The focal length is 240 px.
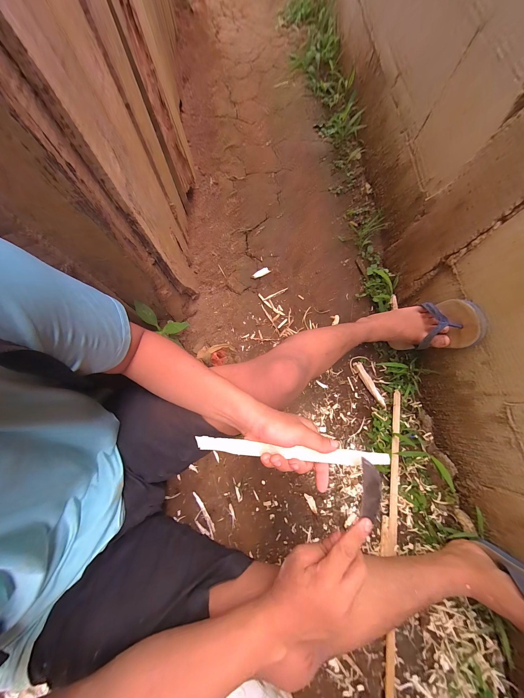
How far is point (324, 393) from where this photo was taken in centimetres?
65.2

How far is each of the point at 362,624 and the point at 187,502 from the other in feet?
1.176

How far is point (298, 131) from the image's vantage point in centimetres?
93.0

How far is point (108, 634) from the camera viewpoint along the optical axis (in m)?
0.287

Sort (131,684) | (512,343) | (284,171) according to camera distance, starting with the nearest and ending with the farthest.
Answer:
(131,684)
(512,343)
(284,171)

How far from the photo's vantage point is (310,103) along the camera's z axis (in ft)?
3.269

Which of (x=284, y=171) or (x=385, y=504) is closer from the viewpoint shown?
(x=385, y=504)

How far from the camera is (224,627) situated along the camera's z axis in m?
0.268

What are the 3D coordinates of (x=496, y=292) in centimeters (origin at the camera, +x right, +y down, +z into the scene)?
(43.7, -10.5, 44.5)

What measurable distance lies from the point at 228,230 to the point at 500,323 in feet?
2.301

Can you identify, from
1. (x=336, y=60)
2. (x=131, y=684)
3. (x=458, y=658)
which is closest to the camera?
(x=131, y=684)

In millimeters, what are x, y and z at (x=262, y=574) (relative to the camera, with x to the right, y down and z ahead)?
(1, 324, 342)

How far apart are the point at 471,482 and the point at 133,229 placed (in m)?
0.798

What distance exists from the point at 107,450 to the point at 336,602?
34.4cm

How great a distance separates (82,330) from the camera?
232 millimetres

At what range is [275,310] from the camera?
676 mm

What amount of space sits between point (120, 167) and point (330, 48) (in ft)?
4.834

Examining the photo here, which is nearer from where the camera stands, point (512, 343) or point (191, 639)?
point (191, 639)

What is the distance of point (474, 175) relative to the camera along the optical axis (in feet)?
1.500

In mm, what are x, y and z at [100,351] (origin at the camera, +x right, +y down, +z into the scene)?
(-176, 3, 260)

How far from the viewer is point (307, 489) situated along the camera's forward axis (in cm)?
56.3

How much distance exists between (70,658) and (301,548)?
296mm

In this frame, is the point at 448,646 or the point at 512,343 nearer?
the point at 512,343
